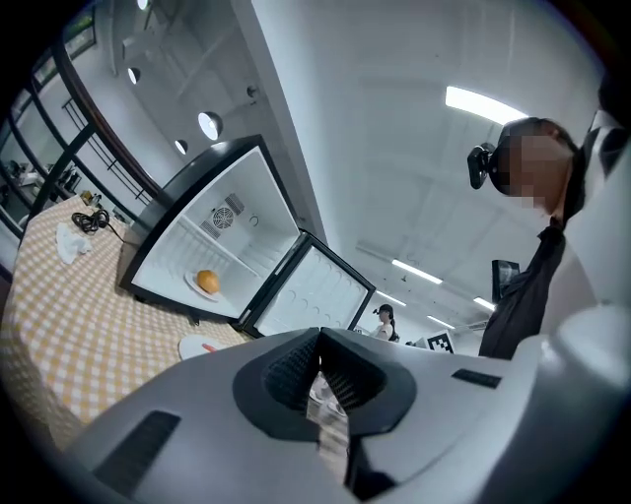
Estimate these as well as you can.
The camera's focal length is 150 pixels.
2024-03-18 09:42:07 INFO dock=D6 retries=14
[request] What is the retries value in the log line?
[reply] 14
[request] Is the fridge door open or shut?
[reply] Open
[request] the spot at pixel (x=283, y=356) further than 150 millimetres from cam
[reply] Nope.
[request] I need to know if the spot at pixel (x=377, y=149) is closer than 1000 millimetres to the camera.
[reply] Nope.
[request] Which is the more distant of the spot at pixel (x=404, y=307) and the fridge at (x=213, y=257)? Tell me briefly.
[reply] That's the spot at pixel (x=404, y=307).
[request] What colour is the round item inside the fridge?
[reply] The round item inside the fridge is orange.
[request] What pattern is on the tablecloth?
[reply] The tablecloth has a checked pattern.
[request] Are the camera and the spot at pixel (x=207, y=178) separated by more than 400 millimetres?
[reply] Nope.
